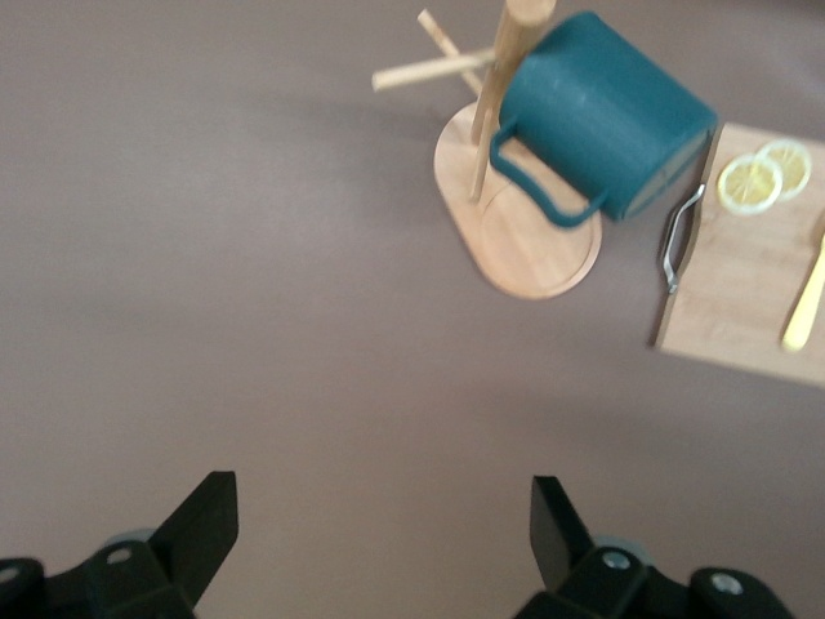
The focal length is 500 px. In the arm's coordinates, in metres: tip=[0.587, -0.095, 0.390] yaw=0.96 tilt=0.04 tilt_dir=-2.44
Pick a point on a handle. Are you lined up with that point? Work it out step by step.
Handle: pixel (508, 168)
Going straight down, the gripper lands at: (423, 343)
Gap right in the image ≈ 0.060 m
Gap up in the image ≈ 0.139 m
Image right, in the arm's axes = (cos(yaw), sin(yaw)) = (cos(0.96), sin(0.96)) = (0.574, 0.819)
Image up, in the arm's axes = (-sin(yaw), cos(yaw)) = (-0.819, 0.574)
Move = gap right · image right + gap up · image up = 0.060 · (0.574, 0.819) + 0.139 · (-0.819, 0.574) = (-0.079, 0.129) m
Goal = tip + move = (0.587, -0.095) + (-0.079, 0.129) = (0.508, 0.034) m
Distance to move = √((-0.079)² + 0.129²) = 0.151 m
Lined up (within 0.02 m)? 0.151 ≥ 0.02, so no
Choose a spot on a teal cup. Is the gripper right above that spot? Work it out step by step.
Teal cup: pixel (616, 128)
Going straight down, the gripper lands at: (423, 343)
Gap right in the image ≈ 0.114 m
Gap up in the image ≈ 0.152 m
Image right, in the arm's axes = (cos(yaw), sin(yaw)) = (cos(0.96), sin(0.96)) = (0.574, 0.819)
Image up, in the arm's axes = (-sin(yaw), cos(yaw)) = (-0.819, 0.574)
Move = gap right · image right + gap up · image up = 0.114 · (0.574, 0.819) + 0.152 · (-0.819, 0.574) = (-0.059, 0.181) m
Goal = tip + move = (0.587, -0.095) + (-0.059, 0.181) = (0.528, 0.086) m
Distance to move = √((-0.059)² + 0.181²) = 0.190 m
Lined up (within 0.02 m)? 0.190 ≥ 0.02, so no
